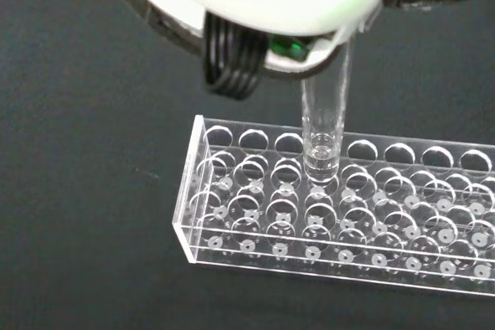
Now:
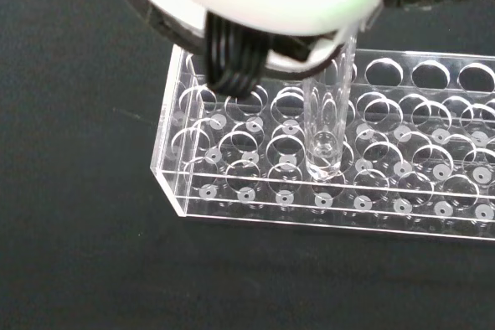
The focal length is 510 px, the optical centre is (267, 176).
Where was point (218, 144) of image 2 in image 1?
[225, 205]
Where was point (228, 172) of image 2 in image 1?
[233, 228]
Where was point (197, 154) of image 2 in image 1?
[207, 211]
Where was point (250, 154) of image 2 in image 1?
[251, 212]
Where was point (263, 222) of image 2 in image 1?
[260, 269]
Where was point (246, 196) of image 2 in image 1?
[247, 247]
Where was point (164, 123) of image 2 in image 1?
[185, 187]
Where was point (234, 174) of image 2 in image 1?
[239, 230]
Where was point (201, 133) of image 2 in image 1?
[211, 194]
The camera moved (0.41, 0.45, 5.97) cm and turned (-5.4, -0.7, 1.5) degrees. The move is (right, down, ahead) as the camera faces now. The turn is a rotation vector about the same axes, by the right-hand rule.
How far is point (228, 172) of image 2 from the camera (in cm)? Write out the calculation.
Match in image 1: (233, 228)
Lens distortion: small
Corrected for the turn = (233, 228) rotated by (5.4, 0.7, -1.5) degrees = (240, 181)
Disparity in x = 240 - 228 = 12 px
Pixels from centre = 240 - 267 = -27 px
Depth = (focal length * move right - pixels from centre * move ahead) / disparity = (510 * 0.41 - (-27) * 5.97) / 12 = (209.1 - (-161.19)) / 12 = 370.29 / 12 = 30.9 cm
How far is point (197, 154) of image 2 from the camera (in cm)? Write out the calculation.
Match in image 1: (207, 211)
Lens distortion: small
Corrected for the turn = (207, 211) rotated by (5.4, 0.7, -1.5) degrees = (214, 164)
Disparity in x = 214 - 197 = 17 px
Pixels from centre = 214 - 267 = -53 px
Depth = (focal length * move right - pixels from centre * move ahead) / disparity = (510 * 0.41 - (-53) * 5.97) / 17 = (209.1 - (-316.41)) / 17 = 525.51 / 17 = 30.9 cm
